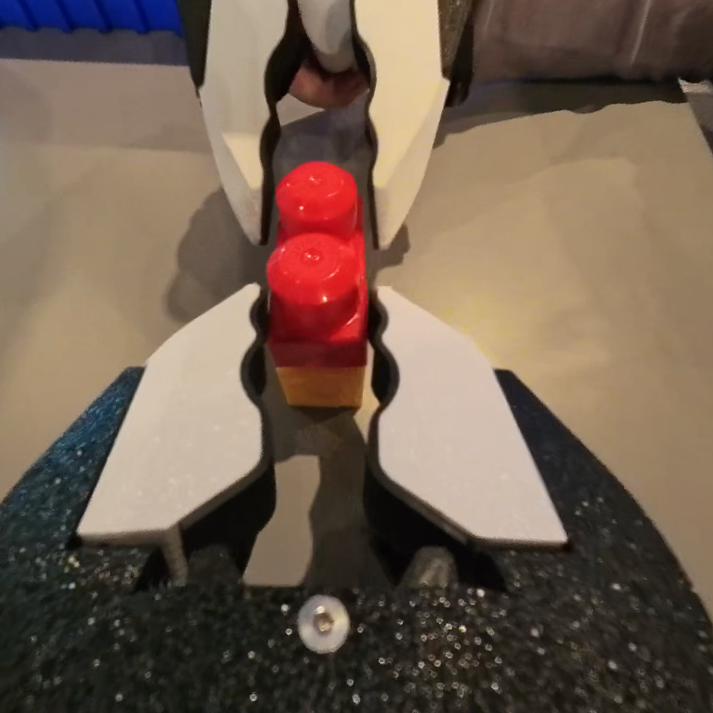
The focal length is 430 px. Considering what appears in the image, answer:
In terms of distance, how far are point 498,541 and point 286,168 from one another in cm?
23.5

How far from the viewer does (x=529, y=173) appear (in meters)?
0.25

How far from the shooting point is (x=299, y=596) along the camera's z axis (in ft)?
0.18

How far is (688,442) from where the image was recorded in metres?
0.18

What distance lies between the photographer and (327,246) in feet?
0.40

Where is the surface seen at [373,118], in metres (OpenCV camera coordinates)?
(0.005, -0.077, 0.135)

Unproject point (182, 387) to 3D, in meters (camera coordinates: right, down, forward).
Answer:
(-0.036, 0.006, 0.086)

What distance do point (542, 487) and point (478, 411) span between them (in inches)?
0.69

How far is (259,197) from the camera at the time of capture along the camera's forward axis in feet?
0.46

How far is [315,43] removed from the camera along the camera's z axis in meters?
0.16

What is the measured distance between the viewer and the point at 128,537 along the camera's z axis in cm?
6.2

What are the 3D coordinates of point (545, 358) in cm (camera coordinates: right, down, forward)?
(8.1, -0.1, 19.9)

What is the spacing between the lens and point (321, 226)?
134mm

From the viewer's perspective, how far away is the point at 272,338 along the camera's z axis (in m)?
0.13

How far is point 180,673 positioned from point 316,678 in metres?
0.01

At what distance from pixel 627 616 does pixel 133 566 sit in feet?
0.21
